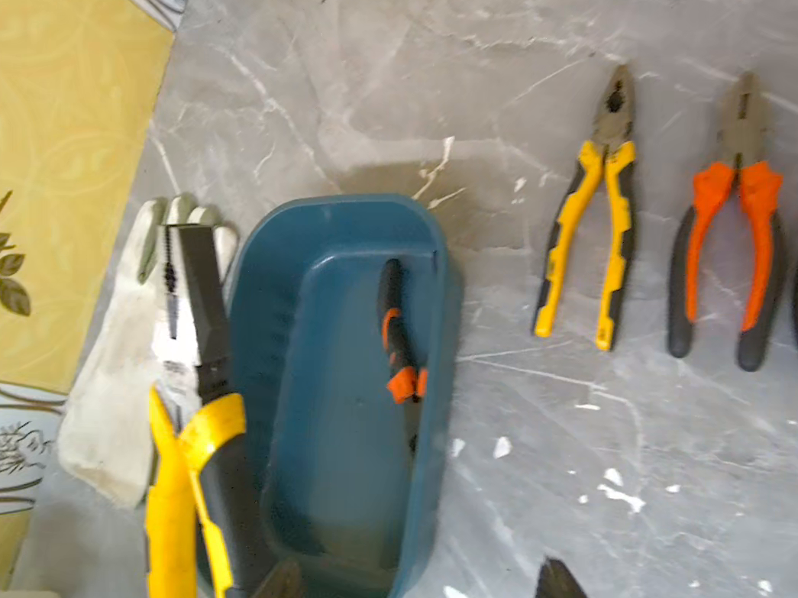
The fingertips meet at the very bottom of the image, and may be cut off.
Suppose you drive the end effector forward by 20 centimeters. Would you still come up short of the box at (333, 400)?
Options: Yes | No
Yes
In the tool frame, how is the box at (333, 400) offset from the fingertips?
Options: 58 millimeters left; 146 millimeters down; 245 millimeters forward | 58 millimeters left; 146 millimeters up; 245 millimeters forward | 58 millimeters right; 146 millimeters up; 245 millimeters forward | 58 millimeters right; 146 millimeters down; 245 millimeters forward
58 millimeters left; 146 millimeters down; 245 millimeters forward
